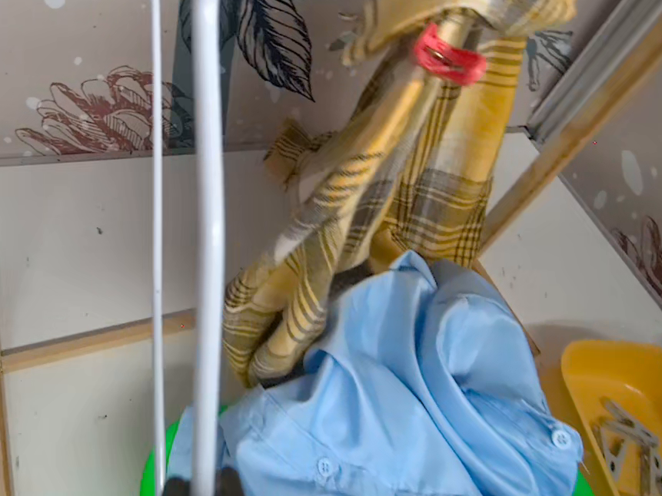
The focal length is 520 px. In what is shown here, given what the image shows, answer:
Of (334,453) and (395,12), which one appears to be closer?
(395,12)

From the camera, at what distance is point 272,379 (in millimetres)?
424

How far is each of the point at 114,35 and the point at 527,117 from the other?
0.737m

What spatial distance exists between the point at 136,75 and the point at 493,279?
0.539 m

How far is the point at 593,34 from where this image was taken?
0.949 metres

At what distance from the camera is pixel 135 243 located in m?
0.613

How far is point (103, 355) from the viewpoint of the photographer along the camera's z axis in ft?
1.724

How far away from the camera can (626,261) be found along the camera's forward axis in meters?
0.883

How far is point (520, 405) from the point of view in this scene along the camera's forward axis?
17.37 inches

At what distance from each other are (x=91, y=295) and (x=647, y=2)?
2.802 feet

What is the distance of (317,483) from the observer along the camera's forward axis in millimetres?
401

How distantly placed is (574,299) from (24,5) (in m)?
0.778

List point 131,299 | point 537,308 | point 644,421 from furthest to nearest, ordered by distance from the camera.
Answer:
1. point 537,308
2. point 644,421
3. point 131,299

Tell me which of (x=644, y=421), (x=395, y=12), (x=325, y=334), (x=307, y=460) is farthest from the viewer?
(x=644, y=421)

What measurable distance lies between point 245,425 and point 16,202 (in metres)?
0.424

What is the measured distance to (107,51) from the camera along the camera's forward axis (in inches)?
23.61

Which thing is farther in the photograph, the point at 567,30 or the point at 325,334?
the point at 567,30

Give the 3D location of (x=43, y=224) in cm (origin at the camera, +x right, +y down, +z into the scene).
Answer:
(-35.8, -2.6, 58.0)

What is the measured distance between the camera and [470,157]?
615 mm

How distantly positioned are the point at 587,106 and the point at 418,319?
0.842ft

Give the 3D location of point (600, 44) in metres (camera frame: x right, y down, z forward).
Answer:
(0.390, -0.299, 0.918)

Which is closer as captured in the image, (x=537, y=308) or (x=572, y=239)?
(x=537, y=308)

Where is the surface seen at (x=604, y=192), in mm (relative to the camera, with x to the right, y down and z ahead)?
(411, -90, 975)
